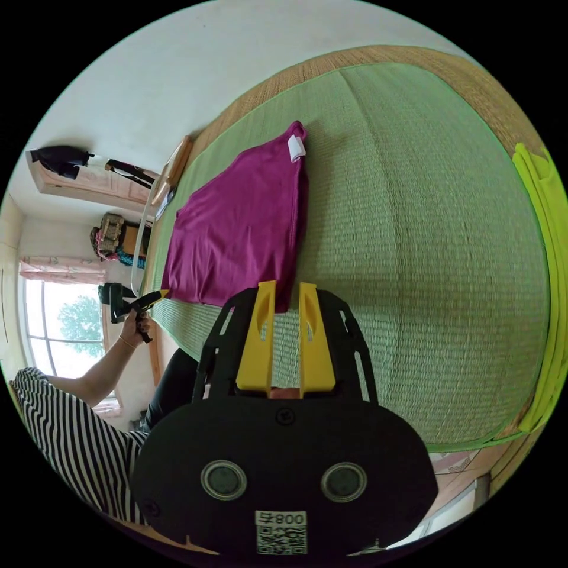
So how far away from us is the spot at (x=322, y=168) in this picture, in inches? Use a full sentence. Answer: Relative to the camera, the spot at (x=322, y=168) sits at a depth of 9.3 in.
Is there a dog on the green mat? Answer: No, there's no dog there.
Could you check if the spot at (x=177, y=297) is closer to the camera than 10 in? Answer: No
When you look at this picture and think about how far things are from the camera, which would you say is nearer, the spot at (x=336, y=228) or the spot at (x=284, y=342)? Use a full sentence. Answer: In the comparison between the spot at (x=336, y=228) and the spot at (x=284, y=342), the closer to the camera is the spot at (x=336, y=228).
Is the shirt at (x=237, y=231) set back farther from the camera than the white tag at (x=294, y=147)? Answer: Yes
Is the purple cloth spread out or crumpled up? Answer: The purple cloth is spread out flat.
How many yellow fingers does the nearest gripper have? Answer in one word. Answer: Two
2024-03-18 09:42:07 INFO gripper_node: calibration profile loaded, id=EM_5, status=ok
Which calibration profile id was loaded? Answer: The loaded calibration profile id was EM_5.
